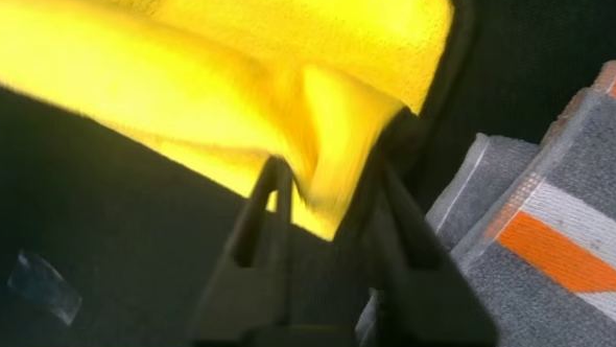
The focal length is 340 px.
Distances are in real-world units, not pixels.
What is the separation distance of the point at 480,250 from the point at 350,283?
68 mm

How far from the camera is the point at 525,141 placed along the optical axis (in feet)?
0.493

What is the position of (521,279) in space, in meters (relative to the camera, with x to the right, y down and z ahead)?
(0.088, 0.044, 0.141)

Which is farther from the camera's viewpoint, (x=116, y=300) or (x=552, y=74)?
(x=116, y=300)

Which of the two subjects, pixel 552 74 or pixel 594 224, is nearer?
pixel 594 224

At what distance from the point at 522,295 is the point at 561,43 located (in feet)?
0.378

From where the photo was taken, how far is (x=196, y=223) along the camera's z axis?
0.202 metres

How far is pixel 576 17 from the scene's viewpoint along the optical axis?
0.158 metres

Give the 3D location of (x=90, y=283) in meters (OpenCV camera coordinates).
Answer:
(-0.147, 0.074, 0.222)

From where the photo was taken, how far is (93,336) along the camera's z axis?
0.734 ft

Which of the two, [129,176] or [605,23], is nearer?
[605,23]

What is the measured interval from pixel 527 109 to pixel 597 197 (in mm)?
50

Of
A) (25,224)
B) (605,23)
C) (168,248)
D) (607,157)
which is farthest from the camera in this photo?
(25,224)

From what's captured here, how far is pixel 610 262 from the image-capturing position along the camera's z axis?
0.432 ft

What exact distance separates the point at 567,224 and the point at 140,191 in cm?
22.1

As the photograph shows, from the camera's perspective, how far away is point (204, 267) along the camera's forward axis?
0.203 meters

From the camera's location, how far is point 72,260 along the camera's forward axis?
224 mm

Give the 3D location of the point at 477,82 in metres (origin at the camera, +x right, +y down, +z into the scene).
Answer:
(0.082, -0.044, 0.166)

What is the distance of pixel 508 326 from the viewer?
14.1 cm

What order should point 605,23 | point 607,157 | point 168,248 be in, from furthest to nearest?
point 168,248
point 605,23
point 607,157

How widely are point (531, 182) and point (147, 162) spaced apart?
0.202 metres

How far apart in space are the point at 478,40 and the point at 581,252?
0.103 metres

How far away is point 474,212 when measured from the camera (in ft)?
0.506
